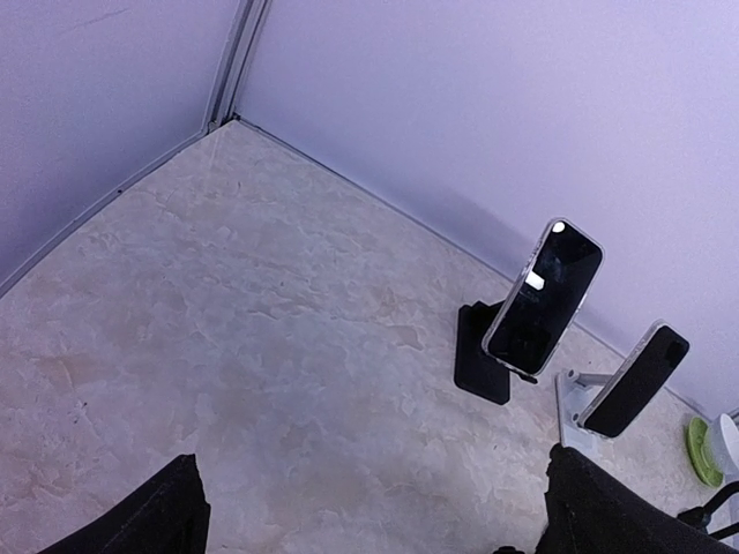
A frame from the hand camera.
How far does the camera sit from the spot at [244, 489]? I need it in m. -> 0.252 m
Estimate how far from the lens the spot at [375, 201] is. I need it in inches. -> 21.5 in
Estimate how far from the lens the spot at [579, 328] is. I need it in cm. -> 61.5 cm
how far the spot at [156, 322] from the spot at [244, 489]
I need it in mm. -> 150 mm
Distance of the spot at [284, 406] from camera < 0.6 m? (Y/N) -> Y
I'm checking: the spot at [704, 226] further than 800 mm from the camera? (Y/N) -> N
